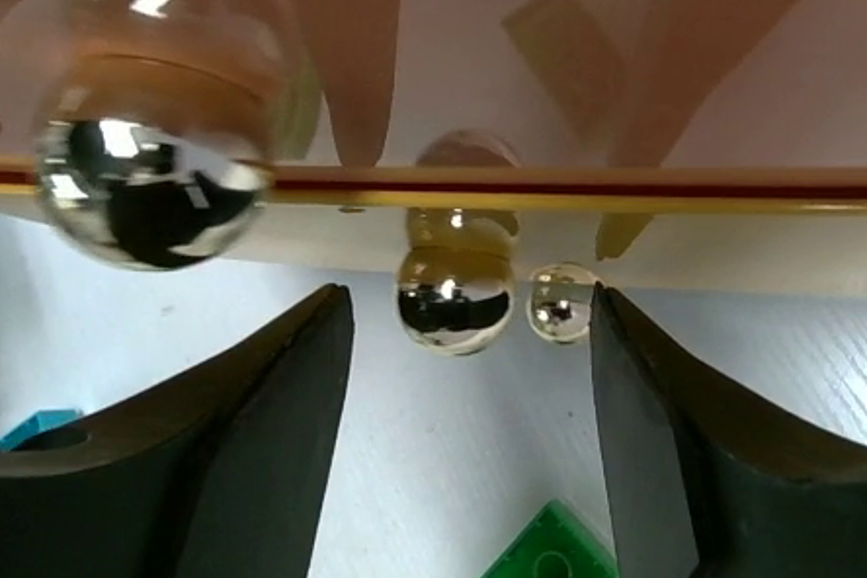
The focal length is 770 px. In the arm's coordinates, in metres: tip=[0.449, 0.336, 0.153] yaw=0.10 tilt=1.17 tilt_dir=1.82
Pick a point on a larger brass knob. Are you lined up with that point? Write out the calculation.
Larger brass knob: pixel (151, 180)
Spot straight below the gripper: (469, 305)
Gap right in the image ≈ 0.000 m
Gap up in the image ≈ 0.001 m
Image right, in the arm's axes = (cos(yaw), sin(yaw)) = (cos(0.10), sin(0.10)) = (0.995, 0.100)
Image up, in the arm's axes = (-sin(yaw), cos(yaw)) = (-0.100, 0.995)
Move = gap right × image right + gap up × image up = 0.000 × (0.995, 0.100) + 0.001 × (-0.100, 0.995) = (0.000, 0.001) m
New position = tip + move = (0.449, 0.336) + (0.000, 0.001) = (0.449, 0.337) m
Length of the move = √(0.000² + 0.001²) = 0.001 m
Lined up (within 0.02 m)? 0.001 < 0.02, so yes
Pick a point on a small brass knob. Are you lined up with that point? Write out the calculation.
Small brass knob: pixel (454, 295)
Spot straight below the gripper: (469, 305)
Gap right in the image ≈ 0.002 m
Gap up in the image ≈ 0.000 m
Image right, in the arm's axes = (cos(yaw), sin(yaw)) = (cos(0.10), sin(0.10)) = (0.995, 0.100)
Image up, in the arm's axes = (-sin(yaw), cos(yaw)) = (-0.100, 0.995)
Move = gap right × image right + gap up × image up = 0.002 × (0.995, 0.100) + 0.000 × (-0.100, 0.995) = (0.002, 0.000) m
New position = tip + move = (0.449, 0.336) + (0.002, 0.000) = (0.451, 0.336) m
Length of the move = √(0.002² + 0.000²) = 0.002 m
Lined up (within 0.02 m)? 0.002 < 0.02, so yes
